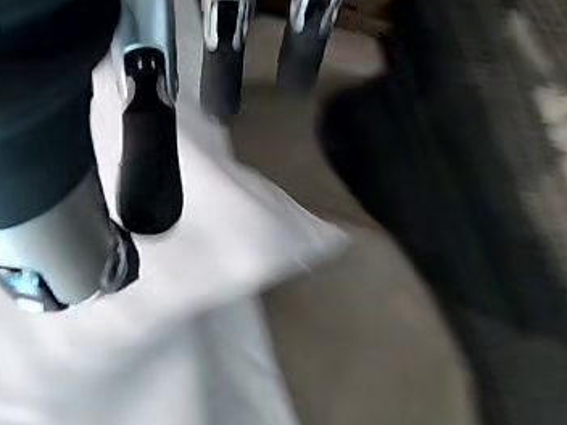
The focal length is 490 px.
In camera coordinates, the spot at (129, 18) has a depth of 4.7 inches.
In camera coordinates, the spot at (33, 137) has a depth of 2.3 inches.
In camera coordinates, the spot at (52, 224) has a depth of 3.4 inches.
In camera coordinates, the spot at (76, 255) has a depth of 3.7 inches.
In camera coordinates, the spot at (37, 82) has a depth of 2.1 inches.
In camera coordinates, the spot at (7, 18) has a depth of 1.8 inches.
